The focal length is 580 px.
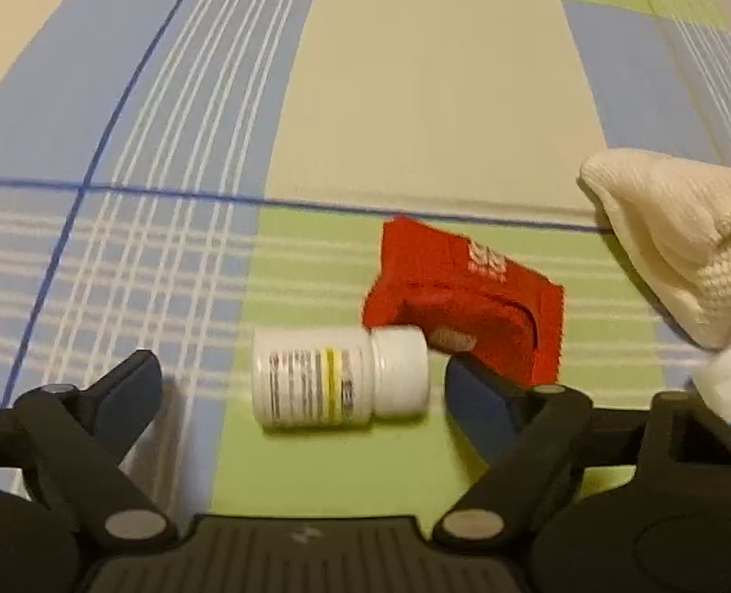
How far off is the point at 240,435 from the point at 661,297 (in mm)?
154

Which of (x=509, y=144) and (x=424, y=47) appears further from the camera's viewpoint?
(x=424, y=47)

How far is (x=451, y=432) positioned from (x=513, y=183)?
0.107 metres

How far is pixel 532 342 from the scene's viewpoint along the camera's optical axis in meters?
0.177

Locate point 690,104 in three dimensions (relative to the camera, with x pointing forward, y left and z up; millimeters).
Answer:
(264, -179, 96)

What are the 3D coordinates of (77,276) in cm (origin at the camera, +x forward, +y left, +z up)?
(18.7, 10.2, 0.5)

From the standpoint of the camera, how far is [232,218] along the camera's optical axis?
205mm

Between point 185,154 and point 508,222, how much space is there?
131mm

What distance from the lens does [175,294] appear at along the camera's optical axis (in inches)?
7.41

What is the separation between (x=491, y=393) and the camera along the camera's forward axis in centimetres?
12.6

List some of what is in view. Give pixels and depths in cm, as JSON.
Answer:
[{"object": "packet", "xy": [465, 305], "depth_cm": 17.2}, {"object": "bottle", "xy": [338, 378], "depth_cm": 15.3}]

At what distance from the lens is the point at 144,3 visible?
10.69 inches

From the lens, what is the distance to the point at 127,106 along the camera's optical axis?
231 millimetres

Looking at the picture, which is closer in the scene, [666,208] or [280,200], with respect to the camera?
[666,208]

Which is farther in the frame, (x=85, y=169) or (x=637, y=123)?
(x=637, y=123)

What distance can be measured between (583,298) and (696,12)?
0.899 feet

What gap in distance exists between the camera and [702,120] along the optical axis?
10.18 inches

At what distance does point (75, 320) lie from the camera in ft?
0.587
